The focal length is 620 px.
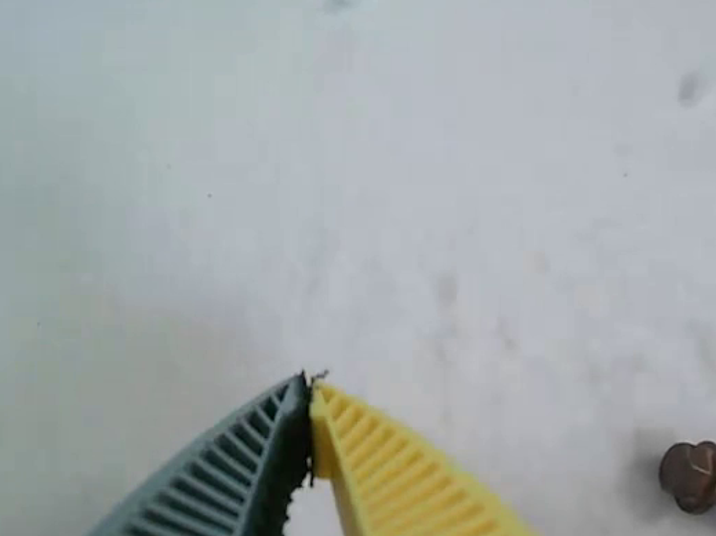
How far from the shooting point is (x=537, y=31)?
0.241 meters

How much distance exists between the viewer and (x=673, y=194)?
0.214 metres

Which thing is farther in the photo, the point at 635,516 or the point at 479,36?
the point at 479,36

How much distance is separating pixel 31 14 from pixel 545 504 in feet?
0.856

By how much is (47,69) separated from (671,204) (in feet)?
0.766

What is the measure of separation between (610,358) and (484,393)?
41 millimetres

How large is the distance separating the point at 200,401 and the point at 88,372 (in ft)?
0.123

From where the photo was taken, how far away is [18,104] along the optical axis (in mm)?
234

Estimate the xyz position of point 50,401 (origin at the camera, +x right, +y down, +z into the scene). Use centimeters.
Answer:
(-9.5, 4.1, 19.1)

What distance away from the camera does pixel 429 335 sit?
0.195 meters

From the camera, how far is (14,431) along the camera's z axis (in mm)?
188

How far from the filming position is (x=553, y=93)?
23.1 cm

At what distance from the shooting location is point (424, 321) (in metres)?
0.197

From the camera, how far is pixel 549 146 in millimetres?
222

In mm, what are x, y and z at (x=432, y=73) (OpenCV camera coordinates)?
(28, -73, 234)

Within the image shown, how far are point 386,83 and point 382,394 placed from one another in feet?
0.381

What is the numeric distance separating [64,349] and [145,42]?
0.406 feet

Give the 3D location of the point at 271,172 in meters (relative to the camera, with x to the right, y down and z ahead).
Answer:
(-0.031, -0.034, 0.219)

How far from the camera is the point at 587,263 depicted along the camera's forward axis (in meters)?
0.204
